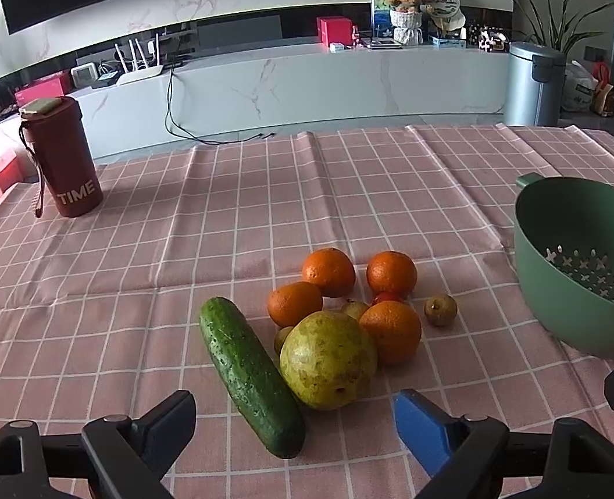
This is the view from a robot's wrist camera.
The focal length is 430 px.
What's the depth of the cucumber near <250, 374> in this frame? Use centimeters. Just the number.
27.7
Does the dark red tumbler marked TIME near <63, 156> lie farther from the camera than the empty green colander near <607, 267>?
yes
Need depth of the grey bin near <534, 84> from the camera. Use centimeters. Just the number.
148.0
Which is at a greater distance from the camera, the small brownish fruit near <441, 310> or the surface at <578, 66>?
surface at <578, 66>
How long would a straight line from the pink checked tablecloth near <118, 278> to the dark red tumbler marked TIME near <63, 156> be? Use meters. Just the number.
0.211
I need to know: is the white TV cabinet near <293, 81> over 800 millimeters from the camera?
yes
